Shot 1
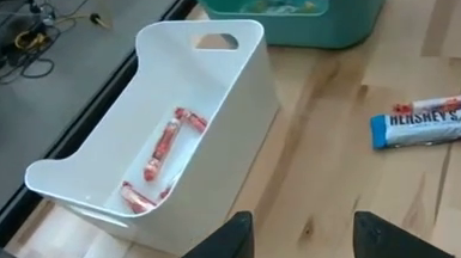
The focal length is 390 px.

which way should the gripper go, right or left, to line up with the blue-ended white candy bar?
right
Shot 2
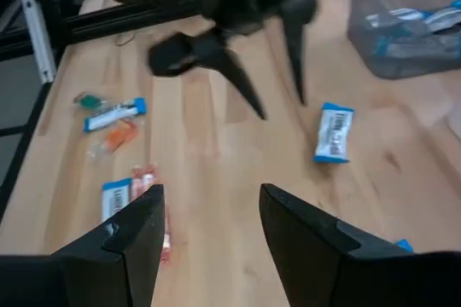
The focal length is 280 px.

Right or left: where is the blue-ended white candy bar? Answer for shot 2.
right
